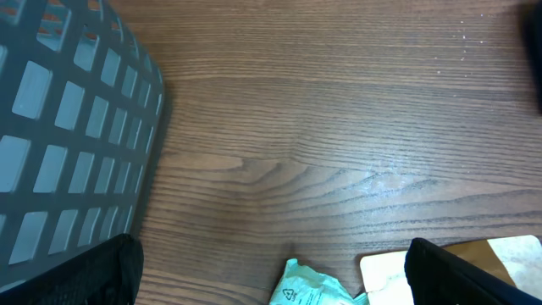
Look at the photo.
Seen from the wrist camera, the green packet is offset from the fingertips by 3.1cm to the right.
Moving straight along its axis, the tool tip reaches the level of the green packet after 8.8cm.
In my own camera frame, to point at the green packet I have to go down.
